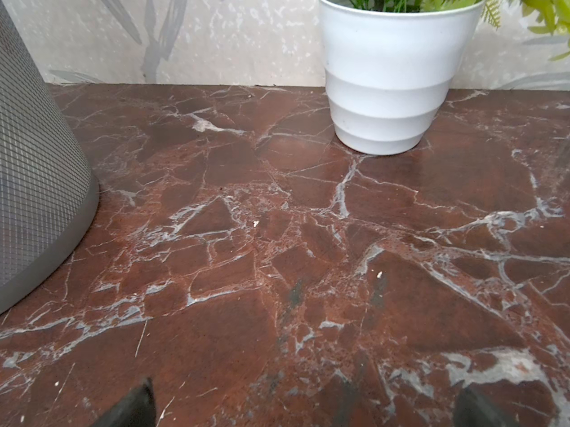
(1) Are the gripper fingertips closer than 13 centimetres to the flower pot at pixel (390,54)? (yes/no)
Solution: no
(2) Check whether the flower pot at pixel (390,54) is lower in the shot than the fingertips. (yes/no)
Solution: no
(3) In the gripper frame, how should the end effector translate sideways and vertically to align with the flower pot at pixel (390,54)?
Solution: 6.8 centimetres to the right; 9.4 centimetres up
